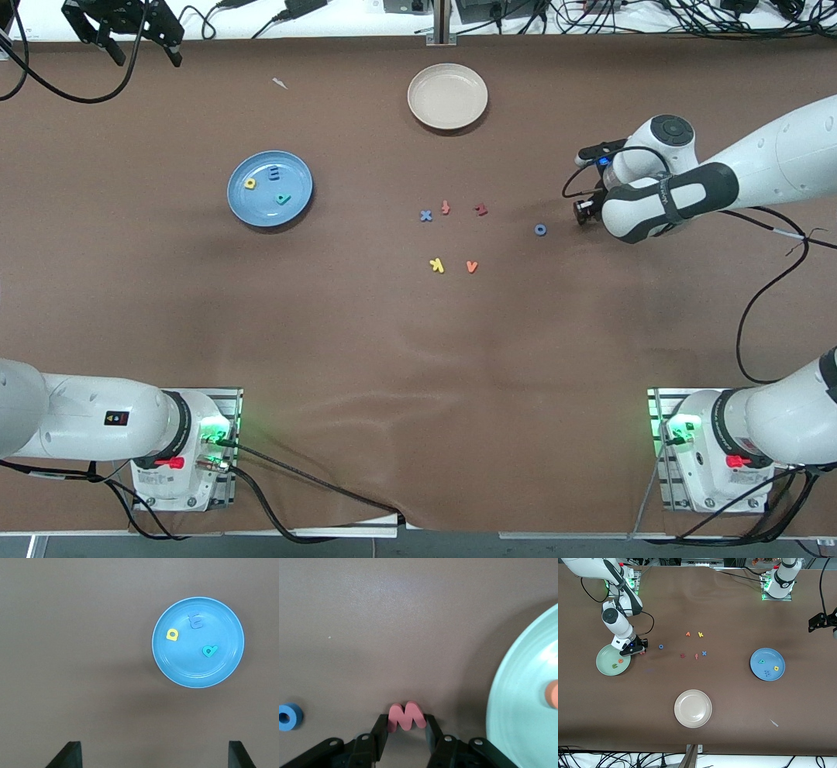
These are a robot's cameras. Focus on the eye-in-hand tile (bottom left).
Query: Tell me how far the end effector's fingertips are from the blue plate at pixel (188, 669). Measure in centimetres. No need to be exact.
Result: Around 40 cm.
